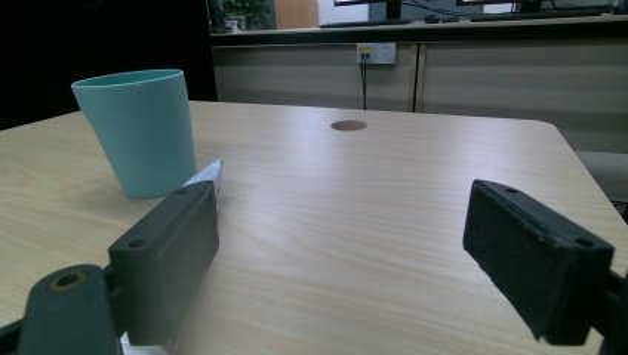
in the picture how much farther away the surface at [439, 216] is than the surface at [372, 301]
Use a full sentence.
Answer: From the viewpoint, the surface at [439, 216] is farther than the surface at [372, 301] by approximately 2.5 inches.
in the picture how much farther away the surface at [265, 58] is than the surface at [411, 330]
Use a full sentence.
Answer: From the viewpoint, the surface at [265, 58] is farther than the surface at [411, 330] by approximately 56.1 inches.
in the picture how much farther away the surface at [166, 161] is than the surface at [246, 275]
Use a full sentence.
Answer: From the viewpoint, the surface at [166, 161] is farther than the surface at [246, 275] by approximately 3.4 inches.
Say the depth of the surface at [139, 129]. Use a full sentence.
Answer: In camera coordinates, the surface at [139, 129] has a depth of 9.9 inches.
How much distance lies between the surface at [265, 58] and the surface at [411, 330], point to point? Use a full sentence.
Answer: The 3D distance between the surface at [265, 58] and the surface at [411, 330] comes to 62.8 inches.
